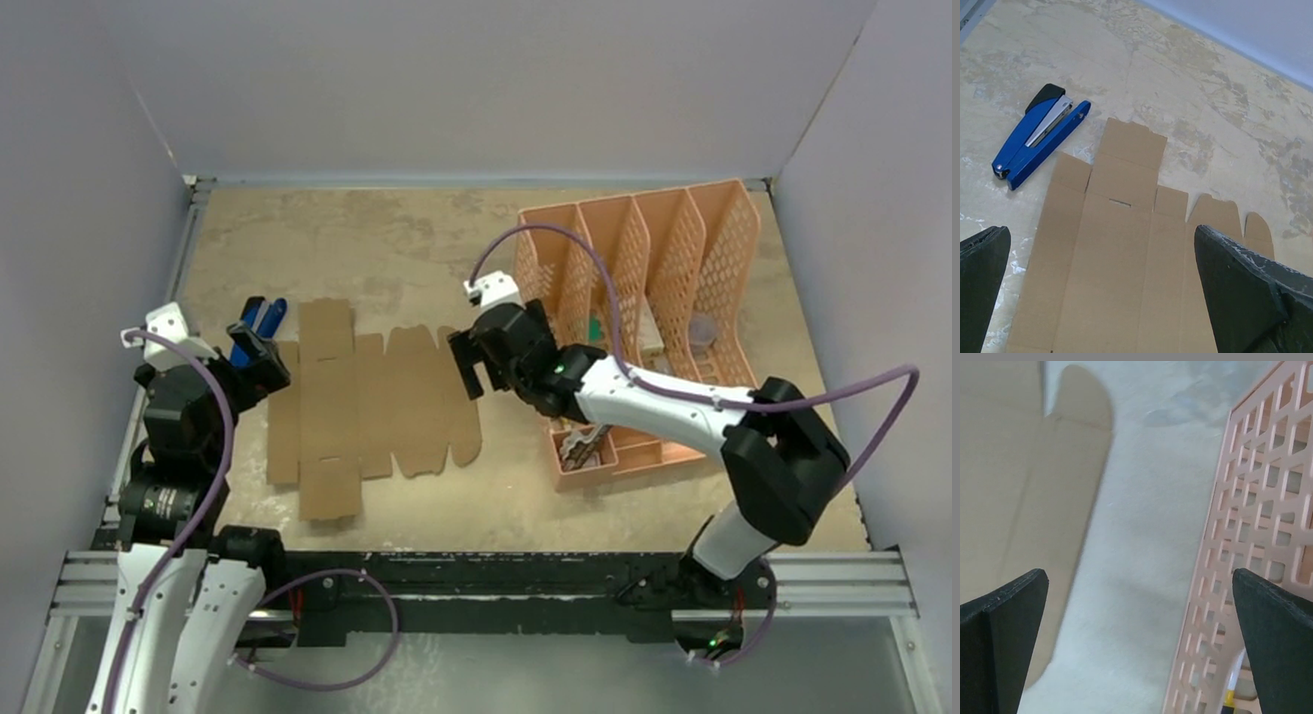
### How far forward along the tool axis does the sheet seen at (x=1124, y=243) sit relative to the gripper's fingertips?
4.8 in

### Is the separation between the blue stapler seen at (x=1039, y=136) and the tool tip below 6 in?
no

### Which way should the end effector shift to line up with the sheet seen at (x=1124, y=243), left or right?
right

